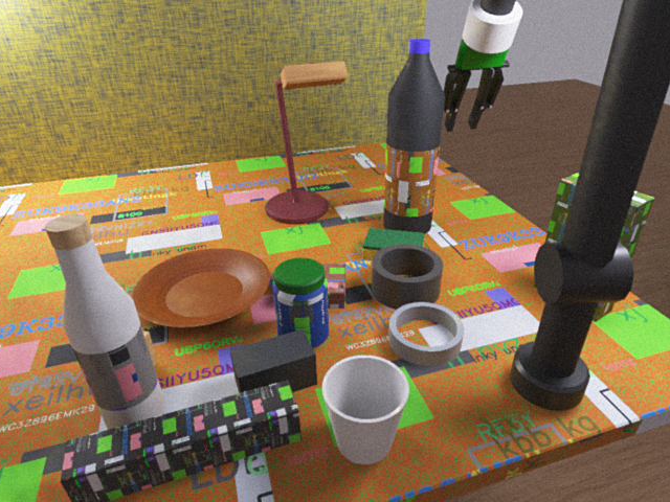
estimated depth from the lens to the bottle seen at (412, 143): 28 in
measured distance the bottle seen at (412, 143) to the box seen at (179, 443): 21 in
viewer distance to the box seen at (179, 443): 16 in
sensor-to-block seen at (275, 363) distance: 19 in
